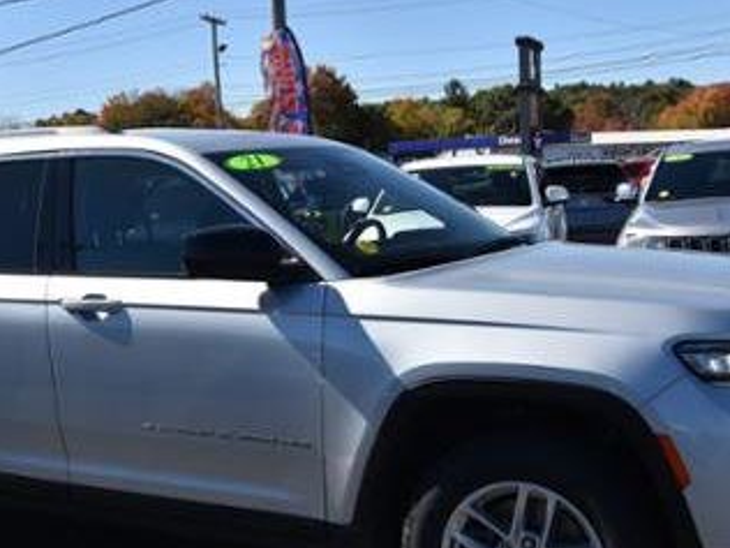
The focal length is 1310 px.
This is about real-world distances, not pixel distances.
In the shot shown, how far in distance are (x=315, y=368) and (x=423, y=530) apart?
0.62 meters

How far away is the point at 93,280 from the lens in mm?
4806

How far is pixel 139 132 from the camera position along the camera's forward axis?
515 cm

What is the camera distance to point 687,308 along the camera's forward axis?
158 inches

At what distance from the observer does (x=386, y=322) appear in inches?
167

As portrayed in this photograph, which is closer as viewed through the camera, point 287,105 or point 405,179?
point 405,179

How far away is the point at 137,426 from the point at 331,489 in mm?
796

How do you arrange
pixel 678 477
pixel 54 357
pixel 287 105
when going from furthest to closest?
pixel 287 105
pixel 54 357
pixel 678 477

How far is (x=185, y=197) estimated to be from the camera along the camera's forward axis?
4.78 meters

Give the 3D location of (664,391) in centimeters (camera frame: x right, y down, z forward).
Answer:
(86, 34, 389)

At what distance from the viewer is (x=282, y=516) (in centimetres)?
444

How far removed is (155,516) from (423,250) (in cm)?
137

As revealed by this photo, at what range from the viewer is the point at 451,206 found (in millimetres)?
5425

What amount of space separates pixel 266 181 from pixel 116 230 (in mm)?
604

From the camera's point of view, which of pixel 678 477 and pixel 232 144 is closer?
pixel 678 477

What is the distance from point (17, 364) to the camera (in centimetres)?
492

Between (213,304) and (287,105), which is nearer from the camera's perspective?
(213,304)

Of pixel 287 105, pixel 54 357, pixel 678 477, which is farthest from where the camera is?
pixel 287 105

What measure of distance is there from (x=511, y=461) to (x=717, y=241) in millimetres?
6322

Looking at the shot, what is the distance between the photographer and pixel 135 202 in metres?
4.88

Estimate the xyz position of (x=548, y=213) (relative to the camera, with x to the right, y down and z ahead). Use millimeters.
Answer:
(1694, -556, 12387)

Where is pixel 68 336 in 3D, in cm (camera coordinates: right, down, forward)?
(-110, 23, 479)

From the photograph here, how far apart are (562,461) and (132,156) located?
2.00 metres
